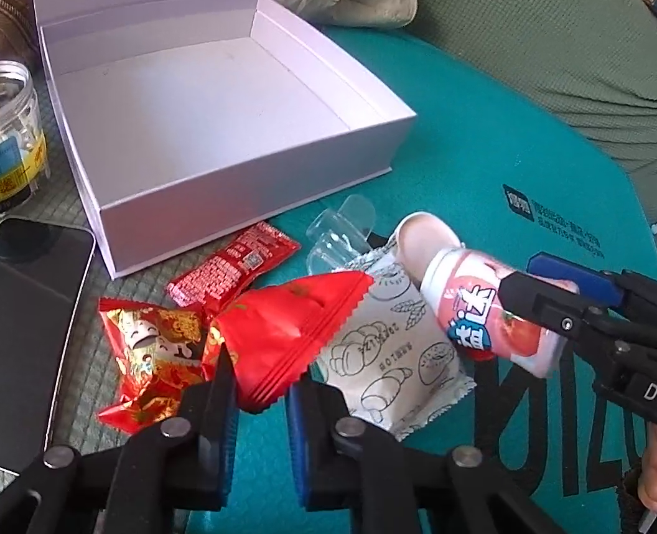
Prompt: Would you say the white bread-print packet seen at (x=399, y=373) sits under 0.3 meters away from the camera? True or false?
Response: true

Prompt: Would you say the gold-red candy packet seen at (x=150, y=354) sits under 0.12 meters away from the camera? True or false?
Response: false

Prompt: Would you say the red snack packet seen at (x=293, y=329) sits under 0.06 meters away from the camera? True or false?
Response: false

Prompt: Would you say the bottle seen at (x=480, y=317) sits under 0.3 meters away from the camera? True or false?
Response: true

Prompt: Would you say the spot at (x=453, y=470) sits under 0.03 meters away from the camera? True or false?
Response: false

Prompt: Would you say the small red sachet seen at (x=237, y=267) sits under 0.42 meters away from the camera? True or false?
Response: true

